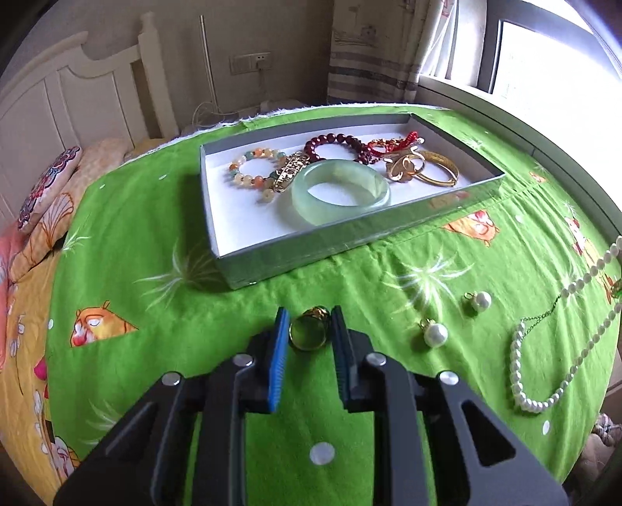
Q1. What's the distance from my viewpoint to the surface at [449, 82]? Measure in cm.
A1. around 49.3cm

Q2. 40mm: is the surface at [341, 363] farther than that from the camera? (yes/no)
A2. yes

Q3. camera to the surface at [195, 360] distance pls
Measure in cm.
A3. around 11.2cm

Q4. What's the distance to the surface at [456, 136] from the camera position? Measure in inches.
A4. around 12.4in

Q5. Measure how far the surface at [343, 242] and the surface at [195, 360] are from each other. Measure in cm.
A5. around 11.3cm

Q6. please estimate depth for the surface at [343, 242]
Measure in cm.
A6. around 14.9cm

